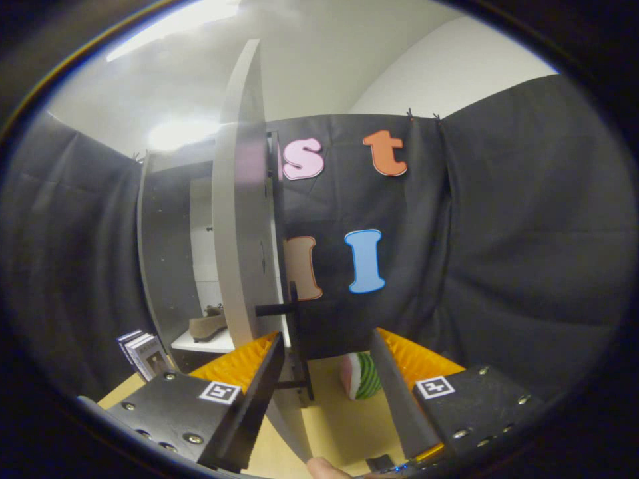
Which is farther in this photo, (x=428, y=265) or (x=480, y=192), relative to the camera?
(x=428, y=265)

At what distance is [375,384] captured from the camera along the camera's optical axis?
552mm

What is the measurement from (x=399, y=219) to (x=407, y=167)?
10.62 inches

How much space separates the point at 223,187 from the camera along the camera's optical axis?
5.52 inches

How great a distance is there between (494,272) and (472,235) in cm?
19.0

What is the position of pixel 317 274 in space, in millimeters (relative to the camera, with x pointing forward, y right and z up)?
(907, -8, -168)

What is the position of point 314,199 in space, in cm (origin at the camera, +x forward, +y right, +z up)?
(90.6, -2.2, 19.5)

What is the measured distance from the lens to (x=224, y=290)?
0.451ft

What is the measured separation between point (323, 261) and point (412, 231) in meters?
0.403

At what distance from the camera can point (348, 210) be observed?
898mm

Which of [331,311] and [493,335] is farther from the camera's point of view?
[331,311]

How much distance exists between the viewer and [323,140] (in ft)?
2.981

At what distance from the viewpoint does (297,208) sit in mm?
903

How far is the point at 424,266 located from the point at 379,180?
46.2 cm

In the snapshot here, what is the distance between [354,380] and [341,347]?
0.351 metres

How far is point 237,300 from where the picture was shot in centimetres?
13.9

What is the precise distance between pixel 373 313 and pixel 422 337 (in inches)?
13.38

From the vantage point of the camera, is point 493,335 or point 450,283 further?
point 450,283

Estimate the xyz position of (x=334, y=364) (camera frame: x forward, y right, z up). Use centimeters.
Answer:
(81.6, 6.2, -63.6)

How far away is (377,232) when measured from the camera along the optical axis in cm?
89.1

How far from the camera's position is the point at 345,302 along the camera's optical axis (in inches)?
35.81
